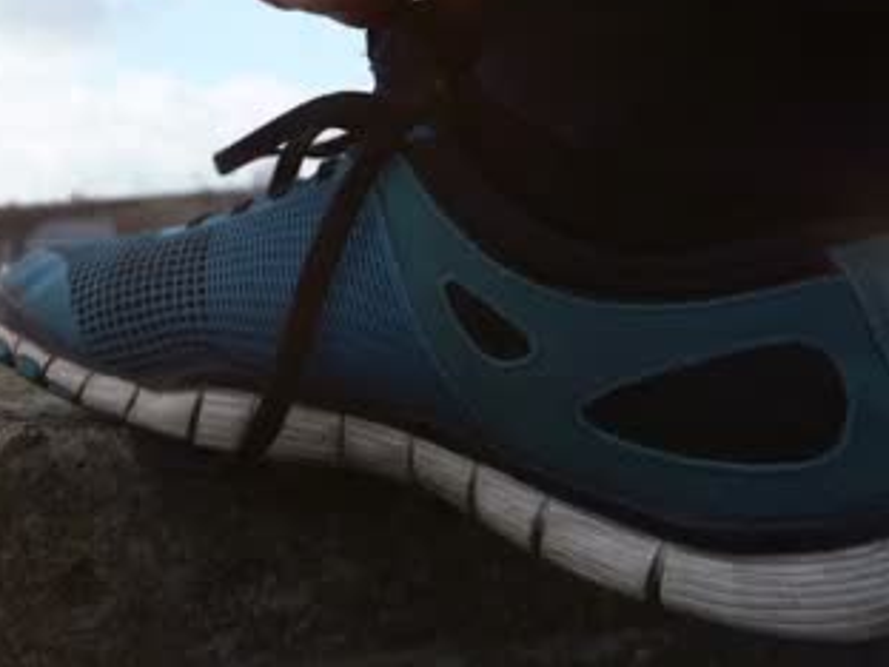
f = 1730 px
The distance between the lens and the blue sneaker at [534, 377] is 18.9 inches.
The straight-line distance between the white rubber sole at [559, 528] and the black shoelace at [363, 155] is 4.8 inches.
